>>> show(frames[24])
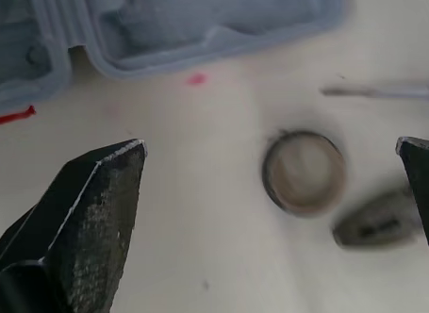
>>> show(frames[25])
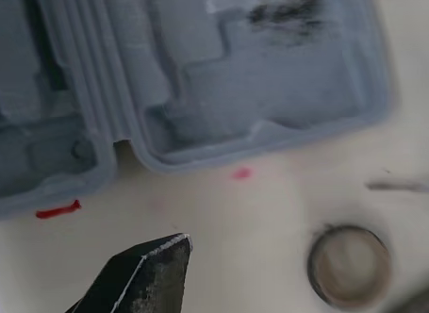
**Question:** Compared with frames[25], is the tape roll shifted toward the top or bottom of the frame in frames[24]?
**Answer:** top

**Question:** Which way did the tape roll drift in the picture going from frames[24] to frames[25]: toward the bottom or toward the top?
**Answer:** toward the bottom

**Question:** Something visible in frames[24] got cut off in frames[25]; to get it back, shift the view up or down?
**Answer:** down

